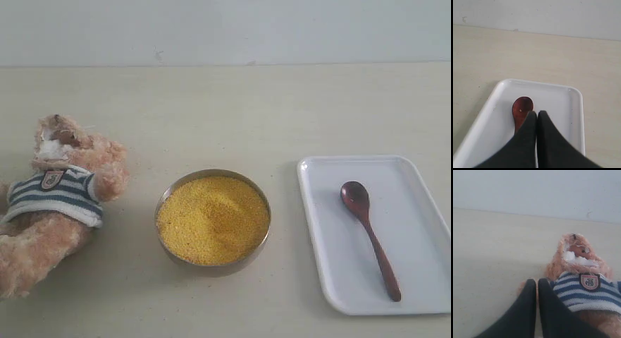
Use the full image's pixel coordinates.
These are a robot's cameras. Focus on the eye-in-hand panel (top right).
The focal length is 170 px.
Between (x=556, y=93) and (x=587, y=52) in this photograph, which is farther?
(x=587, y=52)

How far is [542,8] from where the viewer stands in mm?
620

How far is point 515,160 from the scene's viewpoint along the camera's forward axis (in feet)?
0.212

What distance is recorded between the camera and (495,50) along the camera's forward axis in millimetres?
563

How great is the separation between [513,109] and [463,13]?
52.3 cm

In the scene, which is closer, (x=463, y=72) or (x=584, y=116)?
(x=584, y=116)

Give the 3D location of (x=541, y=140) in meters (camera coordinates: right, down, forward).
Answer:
(0.003, 0.031, 0.098)

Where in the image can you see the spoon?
(522,108)

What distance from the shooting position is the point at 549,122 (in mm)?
101

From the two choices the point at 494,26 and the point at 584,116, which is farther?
the point at 494,26

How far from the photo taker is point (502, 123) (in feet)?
1.096

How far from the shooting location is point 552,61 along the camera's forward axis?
1.708 ft

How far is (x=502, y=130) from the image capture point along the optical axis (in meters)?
0.322

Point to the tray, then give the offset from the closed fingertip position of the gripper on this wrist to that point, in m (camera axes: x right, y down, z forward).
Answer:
(558, 105), offset (0.045, 0.020, 0.256)

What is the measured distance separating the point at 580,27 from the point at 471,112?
0.495m

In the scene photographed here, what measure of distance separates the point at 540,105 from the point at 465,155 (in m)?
0.166

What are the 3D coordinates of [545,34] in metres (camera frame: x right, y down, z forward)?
(0.033, -0.195, 0.677)

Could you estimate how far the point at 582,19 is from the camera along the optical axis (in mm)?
626

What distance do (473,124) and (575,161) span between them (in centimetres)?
29.7
